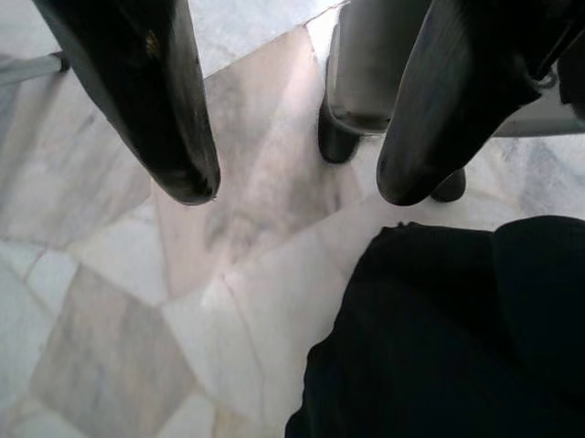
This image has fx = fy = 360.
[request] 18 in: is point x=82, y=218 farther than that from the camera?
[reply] Yes.
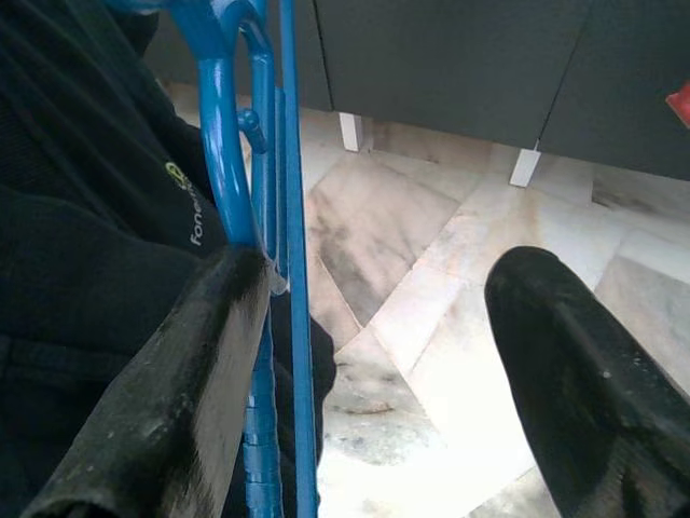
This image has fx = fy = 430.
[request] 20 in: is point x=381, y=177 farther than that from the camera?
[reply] Yes.
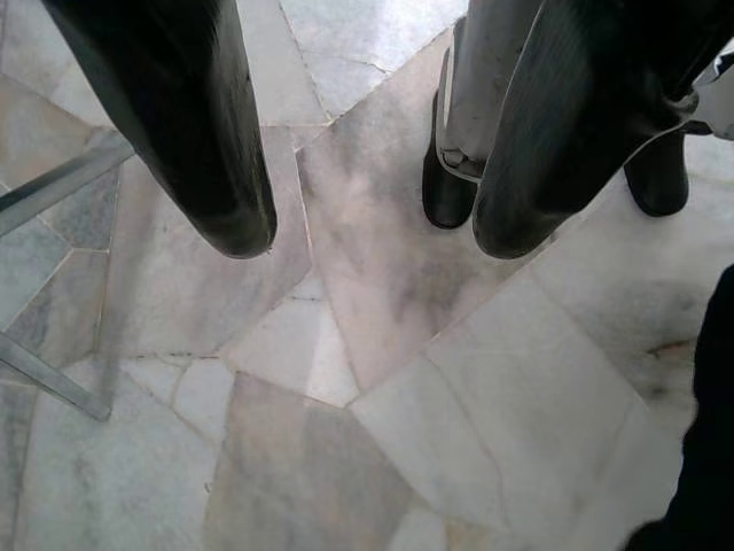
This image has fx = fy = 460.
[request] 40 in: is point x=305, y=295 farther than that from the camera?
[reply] No.
